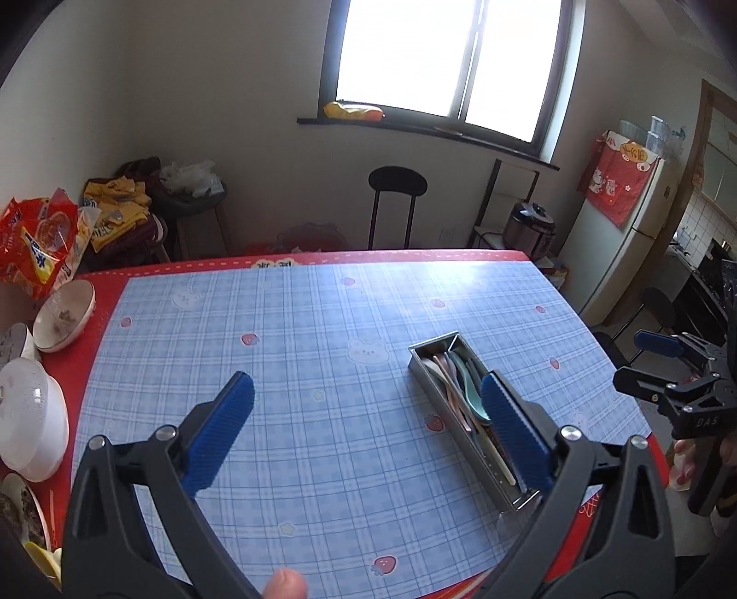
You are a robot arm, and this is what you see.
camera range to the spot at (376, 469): 305mm.
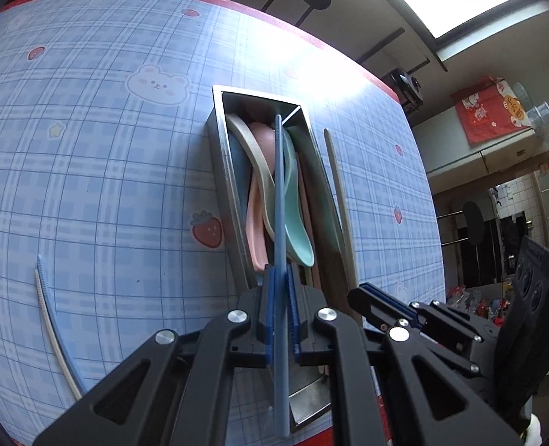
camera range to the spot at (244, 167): 182mm.
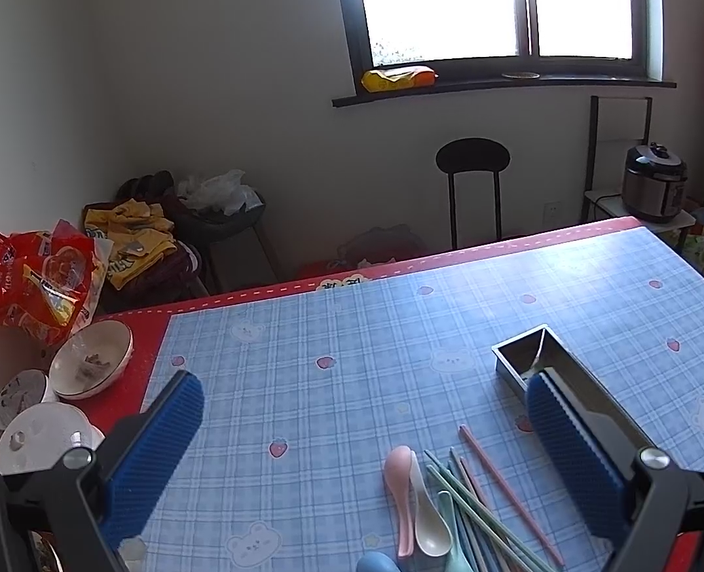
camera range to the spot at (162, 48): 1066mm.
